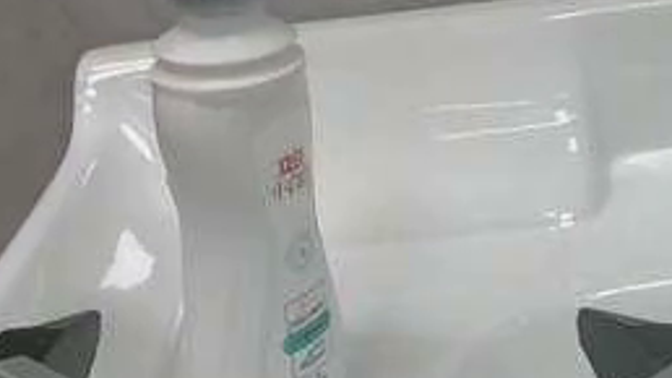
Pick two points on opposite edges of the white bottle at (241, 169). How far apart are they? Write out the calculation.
Physical size ≈ 3.7 cm
Edges: (168, 173), (312, 167)
Size in the image = √((312 − 168)² + (173 − 167)²) = 144 px
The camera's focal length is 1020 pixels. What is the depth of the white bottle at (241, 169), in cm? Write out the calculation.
Distance = focal length × physical size / size in the image = 1020 × 3.7 / 144 = 26.2 cm
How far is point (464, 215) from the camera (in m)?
0.393
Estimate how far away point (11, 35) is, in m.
0.463
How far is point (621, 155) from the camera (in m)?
0.422
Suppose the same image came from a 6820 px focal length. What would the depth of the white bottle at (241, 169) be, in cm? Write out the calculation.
Distance = focal length × physical size / size in the image = 6820 × 3.7 / 144 = 175.2 cm
